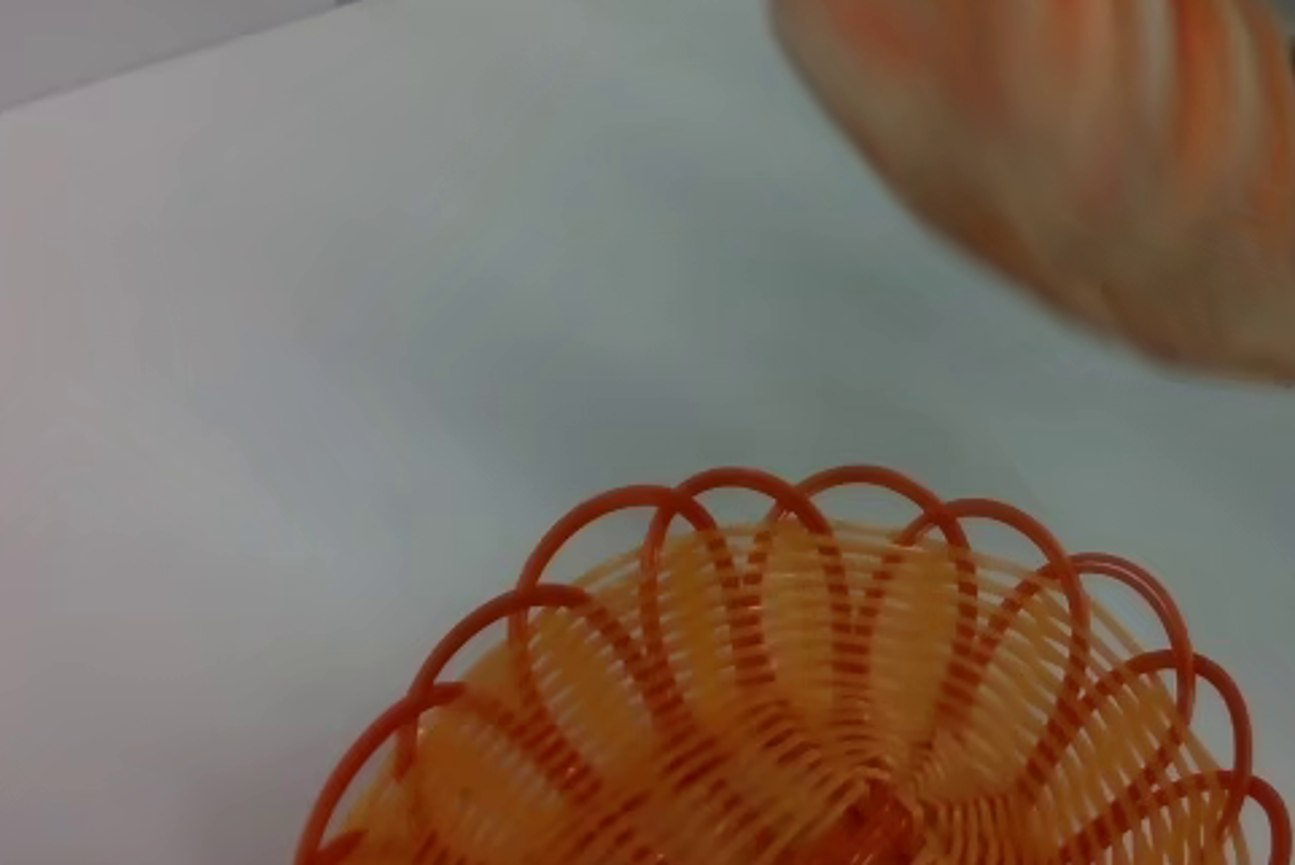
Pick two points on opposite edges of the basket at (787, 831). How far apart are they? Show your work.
True span ≈ 15.7 cm
Opposite edges: (313, 811), (1285, 811)
Span in pixels = 1285 - 313 = 972 px
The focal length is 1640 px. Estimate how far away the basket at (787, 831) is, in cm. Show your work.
Distance = focal length · true span / span in pixels = 1640 · 15.7 / 972 = 26.5 cm
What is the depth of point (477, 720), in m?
0.263
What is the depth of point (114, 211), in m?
0.403
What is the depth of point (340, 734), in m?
0.298
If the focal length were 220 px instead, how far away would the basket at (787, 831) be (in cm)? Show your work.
Distance = focal length · true span / span in pixels = 220 · 15.7 / 972 = 3.6 cm
